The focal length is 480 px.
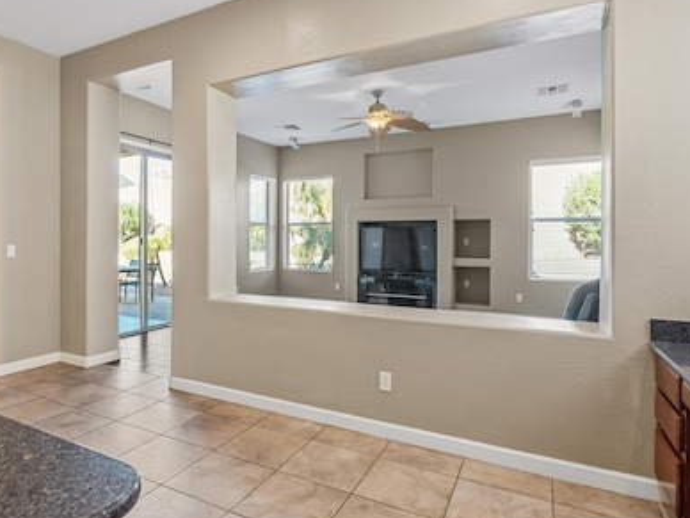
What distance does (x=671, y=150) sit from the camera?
96.8 inches

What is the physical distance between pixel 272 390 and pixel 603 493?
6.32 ft

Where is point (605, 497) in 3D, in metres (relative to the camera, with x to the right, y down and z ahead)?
(1.22, 1.14, 2.56)

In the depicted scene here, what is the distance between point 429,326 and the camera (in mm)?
2933

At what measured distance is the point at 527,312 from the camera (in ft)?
23.7

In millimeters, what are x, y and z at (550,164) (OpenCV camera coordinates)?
(2730, -1305, 6983)

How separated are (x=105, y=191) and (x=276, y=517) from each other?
134 inches

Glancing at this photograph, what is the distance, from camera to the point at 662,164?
2.48m

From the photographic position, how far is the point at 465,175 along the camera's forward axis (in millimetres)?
7270

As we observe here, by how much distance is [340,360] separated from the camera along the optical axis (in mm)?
3163

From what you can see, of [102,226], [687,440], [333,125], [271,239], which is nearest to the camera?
[687,440]

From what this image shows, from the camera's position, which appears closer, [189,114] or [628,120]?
[628,120]

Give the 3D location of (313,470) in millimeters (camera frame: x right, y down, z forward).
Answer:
(-186, 1125, 2594)

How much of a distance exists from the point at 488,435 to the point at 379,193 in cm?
555

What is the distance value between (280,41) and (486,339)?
2.30m

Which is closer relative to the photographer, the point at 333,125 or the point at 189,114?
the point at 189,114

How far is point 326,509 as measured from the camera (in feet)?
7.38

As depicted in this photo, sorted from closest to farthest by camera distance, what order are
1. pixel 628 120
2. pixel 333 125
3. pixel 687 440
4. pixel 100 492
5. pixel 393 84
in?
pixel 100 492, pixel 687 440, pixel 628 120, pixel 393 84, pixel 333 125

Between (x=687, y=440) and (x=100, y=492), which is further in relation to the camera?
(x=687, y=440)

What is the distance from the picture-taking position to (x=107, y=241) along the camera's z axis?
4.31 m

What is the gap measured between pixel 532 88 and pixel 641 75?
10.9 feet

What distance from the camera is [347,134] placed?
7594 mm

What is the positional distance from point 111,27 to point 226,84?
4.04ft
